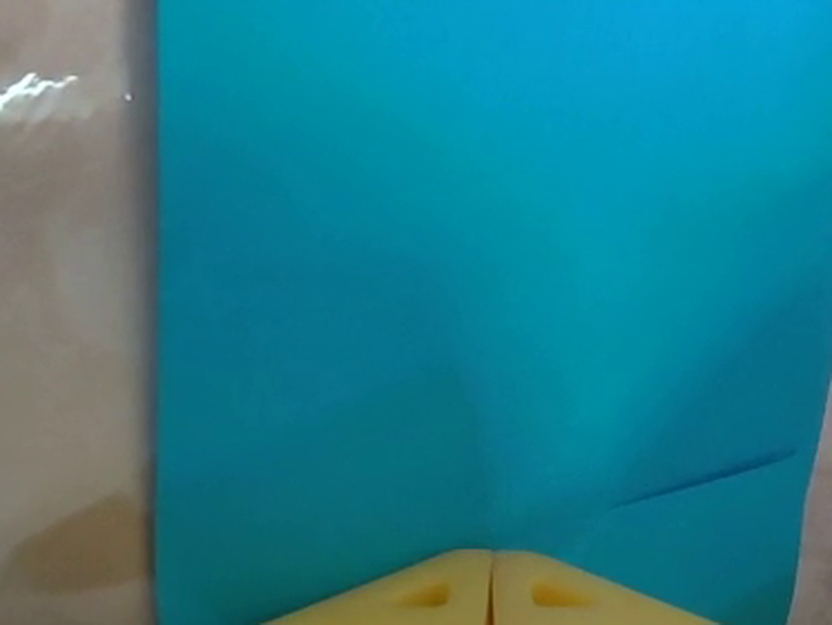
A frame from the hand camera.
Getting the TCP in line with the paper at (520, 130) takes 0 centimetres right and 5 centimetres up.
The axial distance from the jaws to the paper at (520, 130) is 1 centimetre.
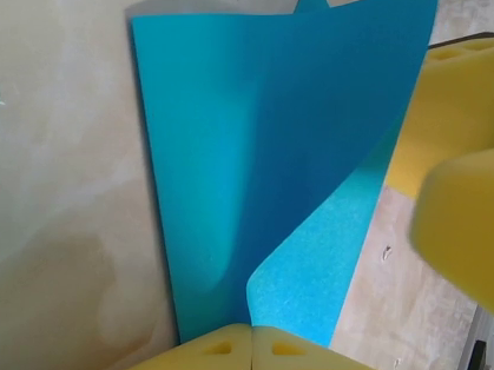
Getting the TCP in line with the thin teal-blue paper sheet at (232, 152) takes 0 centimetres left and 4 centimetres up.
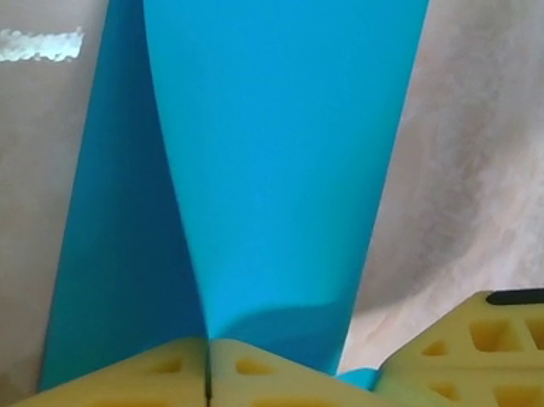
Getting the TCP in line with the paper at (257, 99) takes 1 centimetre right and 4 centimetres up.
